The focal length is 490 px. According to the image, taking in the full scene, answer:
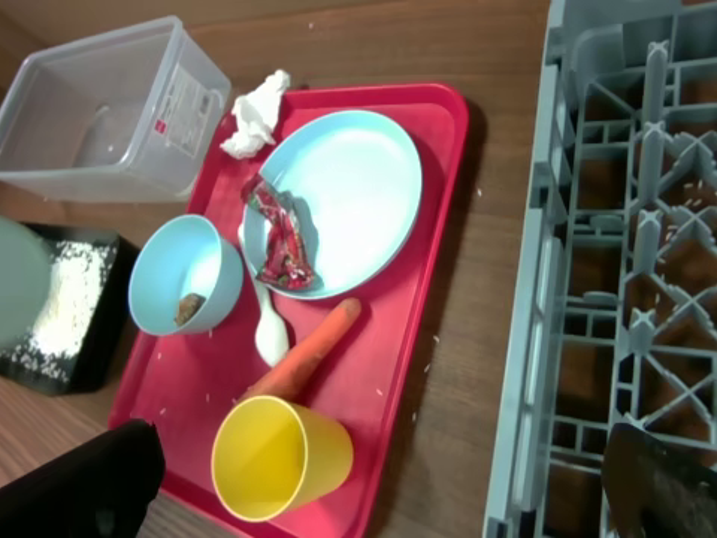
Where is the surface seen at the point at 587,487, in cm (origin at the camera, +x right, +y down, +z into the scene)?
(14.1, 13.4, 29.0)

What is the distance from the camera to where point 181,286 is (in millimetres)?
516

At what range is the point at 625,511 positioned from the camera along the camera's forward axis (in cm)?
8.5

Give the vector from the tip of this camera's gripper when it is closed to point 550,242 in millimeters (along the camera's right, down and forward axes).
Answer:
(110, -50, 186)

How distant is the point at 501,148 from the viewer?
15.54 inches

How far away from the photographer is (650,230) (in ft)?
0.812

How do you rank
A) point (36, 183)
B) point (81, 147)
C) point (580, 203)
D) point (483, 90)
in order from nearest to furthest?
point (580, 203), point (483, 90), point (36, 183), point (81, 147)

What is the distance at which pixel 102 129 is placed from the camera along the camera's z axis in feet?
2.298

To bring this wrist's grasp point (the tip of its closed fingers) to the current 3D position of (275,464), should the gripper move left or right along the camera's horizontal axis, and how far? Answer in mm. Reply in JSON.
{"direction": "left", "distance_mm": 63}

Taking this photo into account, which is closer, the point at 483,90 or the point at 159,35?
the point at 483,90

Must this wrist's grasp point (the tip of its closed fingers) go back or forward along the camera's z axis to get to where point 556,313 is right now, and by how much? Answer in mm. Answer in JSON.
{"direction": "forward", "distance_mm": 213}

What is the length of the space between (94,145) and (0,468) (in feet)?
1.395

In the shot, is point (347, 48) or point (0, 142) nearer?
point (347, 48)

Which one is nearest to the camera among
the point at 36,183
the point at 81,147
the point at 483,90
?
the point at 483,90

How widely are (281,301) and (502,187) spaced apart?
0.719 ft

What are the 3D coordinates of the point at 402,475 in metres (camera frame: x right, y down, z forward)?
(0.032, 0.150, 0.350)

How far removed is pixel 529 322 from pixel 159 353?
0.396 meters

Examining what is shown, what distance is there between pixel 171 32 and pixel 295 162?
0.676 feet

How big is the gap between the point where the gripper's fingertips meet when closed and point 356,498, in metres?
0.296

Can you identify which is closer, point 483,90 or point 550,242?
point 550,242

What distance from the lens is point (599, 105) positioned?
355 mm

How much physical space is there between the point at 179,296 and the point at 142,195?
14.3 cm

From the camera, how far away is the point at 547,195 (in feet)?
0.886

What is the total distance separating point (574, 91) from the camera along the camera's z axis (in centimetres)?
34.3

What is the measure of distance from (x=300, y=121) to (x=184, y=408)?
31.0 centimetres

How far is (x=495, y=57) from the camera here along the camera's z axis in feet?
1.399

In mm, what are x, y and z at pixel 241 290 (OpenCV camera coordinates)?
(-114, 21, 477)
